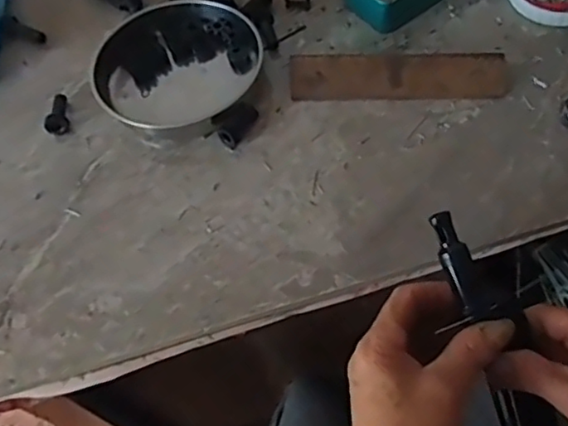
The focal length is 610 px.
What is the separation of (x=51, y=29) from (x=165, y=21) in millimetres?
113

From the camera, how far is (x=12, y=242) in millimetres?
492

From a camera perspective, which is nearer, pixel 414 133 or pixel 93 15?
pixel 414 133

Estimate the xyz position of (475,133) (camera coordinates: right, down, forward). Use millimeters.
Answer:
(161, -67, 489)

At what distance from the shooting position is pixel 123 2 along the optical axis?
607 mm

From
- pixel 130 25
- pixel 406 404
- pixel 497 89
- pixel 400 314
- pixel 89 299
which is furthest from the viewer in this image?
pixel 130 25

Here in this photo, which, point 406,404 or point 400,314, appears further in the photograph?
point 400,314

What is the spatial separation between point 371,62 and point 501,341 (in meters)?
0.272

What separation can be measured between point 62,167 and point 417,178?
285 millimetres

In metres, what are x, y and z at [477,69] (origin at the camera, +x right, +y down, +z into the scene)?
(0.166, -0.123, 0.499)

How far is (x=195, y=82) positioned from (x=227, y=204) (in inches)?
5.27

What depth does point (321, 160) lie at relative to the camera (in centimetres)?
49.2

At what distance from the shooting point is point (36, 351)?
44.2cm

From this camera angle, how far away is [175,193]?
495 mm

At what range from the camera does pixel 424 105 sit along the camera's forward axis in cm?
50.6

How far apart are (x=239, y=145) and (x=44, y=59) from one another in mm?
216

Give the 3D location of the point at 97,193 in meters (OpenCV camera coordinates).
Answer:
(-0.142, -0.016, 0.504)

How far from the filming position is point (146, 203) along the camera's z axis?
1.614 feet

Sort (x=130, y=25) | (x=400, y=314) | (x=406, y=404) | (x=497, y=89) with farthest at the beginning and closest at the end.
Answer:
(x=130, y=25) → (x=497, y=89) → (x=400, y=314) → (x=406, y=404)

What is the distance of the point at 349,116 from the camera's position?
514mm

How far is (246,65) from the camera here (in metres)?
0.556

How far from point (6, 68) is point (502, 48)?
1.486 ft

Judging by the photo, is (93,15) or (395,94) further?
(93,15)
